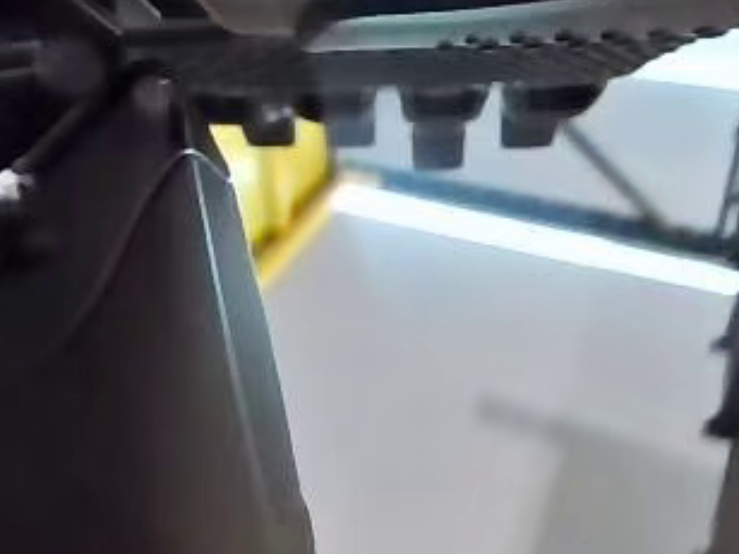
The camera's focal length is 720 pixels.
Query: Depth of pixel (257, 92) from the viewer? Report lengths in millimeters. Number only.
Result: 82
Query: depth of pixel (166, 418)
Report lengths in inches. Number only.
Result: 2.5
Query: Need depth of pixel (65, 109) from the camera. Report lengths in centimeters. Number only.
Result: 6.1
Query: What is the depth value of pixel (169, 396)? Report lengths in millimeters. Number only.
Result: 65
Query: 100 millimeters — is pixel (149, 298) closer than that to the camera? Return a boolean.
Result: true
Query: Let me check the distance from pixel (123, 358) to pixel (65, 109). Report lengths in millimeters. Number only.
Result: 22
